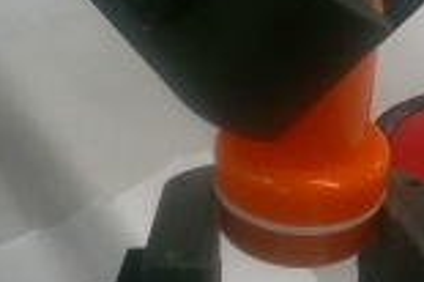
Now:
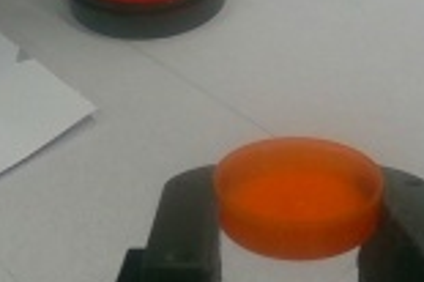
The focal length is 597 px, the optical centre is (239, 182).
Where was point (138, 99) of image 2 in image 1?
out of view
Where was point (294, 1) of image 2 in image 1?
out of view
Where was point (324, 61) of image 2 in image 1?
out of view
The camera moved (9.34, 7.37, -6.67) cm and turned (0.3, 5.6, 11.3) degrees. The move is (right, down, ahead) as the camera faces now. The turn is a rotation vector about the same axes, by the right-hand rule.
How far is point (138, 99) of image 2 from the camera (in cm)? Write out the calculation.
Match in image 1: out of view, so can't triangulate
Estimated depth ≈ 21.3 cm
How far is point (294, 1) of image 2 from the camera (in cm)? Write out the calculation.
Match in image 1: out of view, so can't triangulate
Estimated depth ≈ 25.8 cm
